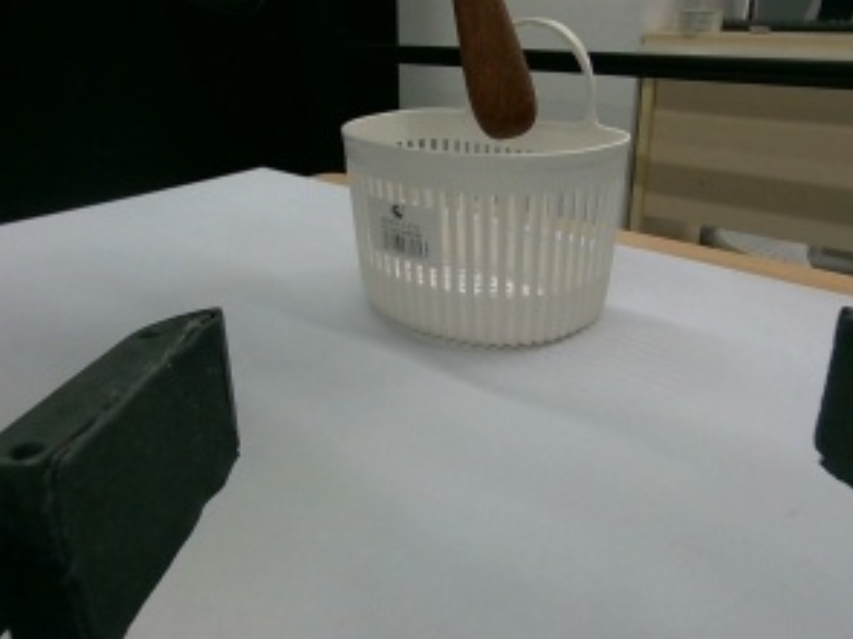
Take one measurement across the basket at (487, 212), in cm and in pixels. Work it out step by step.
True size ~ 14.0 cm
Opposite edges: (354, 202), (624, 169)
Apparent size = sqrt((624 - 354)**2 + (202 - 169)**2) = 272 px
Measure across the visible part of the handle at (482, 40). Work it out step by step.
True size ~ 2.2 cm
Opposite edges: (462, 46), (512, 33)
Apparent size = sqrt((512 - 462)**2 + (46 - 33)**2) = 52 px
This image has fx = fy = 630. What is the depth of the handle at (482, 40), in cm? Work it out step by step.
Depth = focal length * true size / apparent size = 630 * 2.2 / 52 = 26.7 cm
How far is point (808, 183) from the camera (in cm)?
131.5
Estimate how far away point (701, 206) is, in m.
1.471
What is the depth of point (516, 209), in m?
0.291
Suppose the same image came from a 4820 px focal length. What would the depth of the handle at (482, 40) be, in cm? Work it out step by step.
Depth = focal length * true size / apparent size = 4820 * 2.2 / 52 = 203.9 cm
